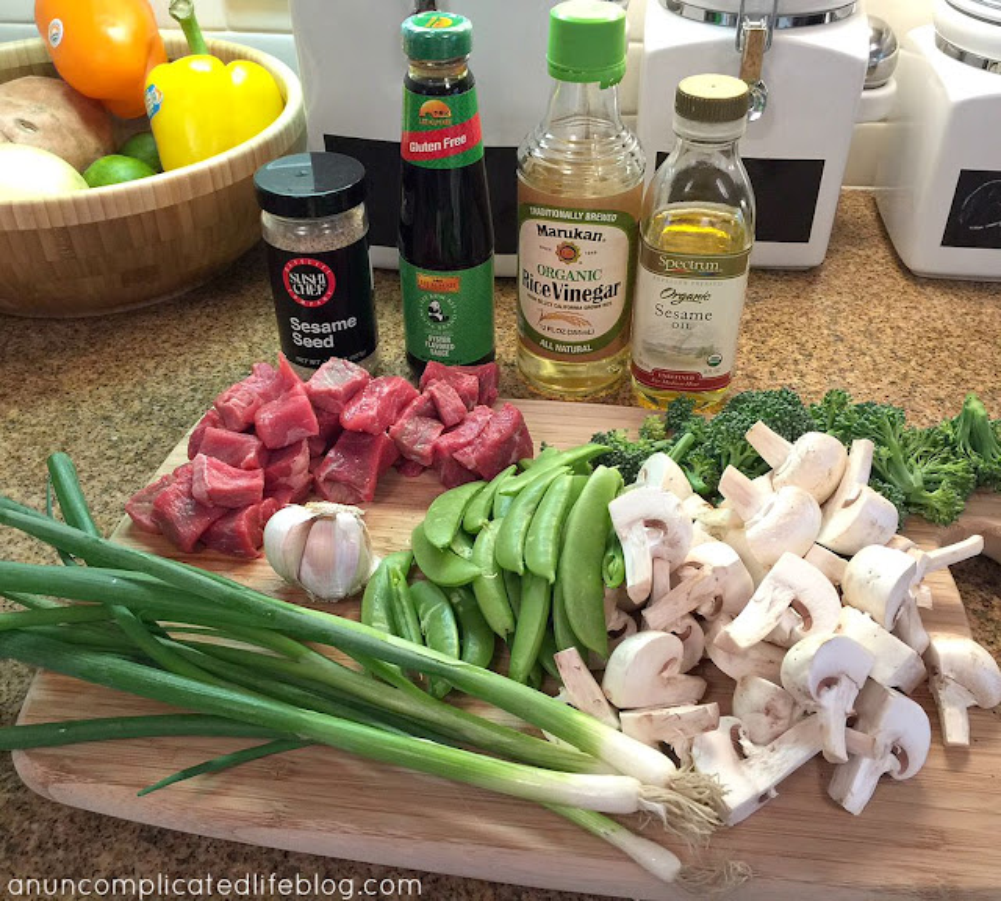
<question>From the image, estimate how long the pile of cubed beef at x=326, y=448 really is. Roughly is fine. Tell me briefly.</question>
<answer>The overall length of the pile of cubed beef at x=326, y=448 works out to 8 inches.</answer>
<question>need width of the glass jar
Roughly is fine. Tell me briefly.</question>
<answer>The width of the glass jar is 2 inches.</answer>
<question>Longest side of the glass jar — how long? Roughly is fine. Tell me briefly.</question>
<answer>The maximum extent of the glass jar is roughly 4 inches.</answer>
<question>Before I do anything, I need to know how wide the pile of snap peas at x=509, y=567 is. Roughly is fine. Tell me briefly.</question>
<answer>For the pile of snap peas at x=509, y=567, the width is 5 inches.</answer>
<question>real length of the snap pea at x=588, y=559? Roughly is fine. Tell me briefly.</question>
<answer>The longest visible dimension of the snap pea at x=588, y=559 is 3 inches.</answer>
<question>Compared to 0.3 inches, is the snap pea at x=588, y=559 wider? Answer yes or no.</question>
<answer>Yes.</answer>
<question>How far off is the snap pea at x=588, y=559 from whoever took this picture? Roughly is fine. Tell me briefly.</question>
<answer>From the viewpoint of this photo, the snap pea at x=588, y=559 is 27 inches away.</answer>
